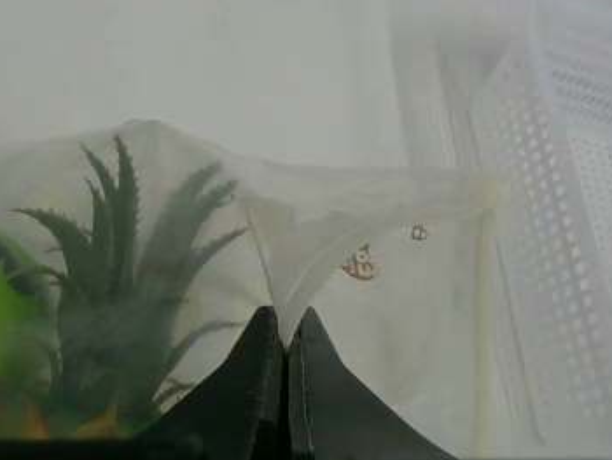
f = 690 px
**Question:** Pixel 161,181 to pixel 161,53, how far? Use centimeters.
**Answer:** 9.1

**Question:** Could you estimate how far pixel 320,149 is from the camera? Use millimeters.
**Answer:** 468

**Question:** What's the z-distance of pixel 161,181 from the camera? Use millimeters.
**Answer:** 397

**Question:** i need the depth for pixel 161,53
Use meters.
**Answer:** 0.431

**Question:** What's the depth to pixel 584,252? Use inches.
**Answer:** 16.0

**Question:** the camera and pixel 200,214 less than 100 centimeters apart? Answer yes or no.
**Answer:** yes

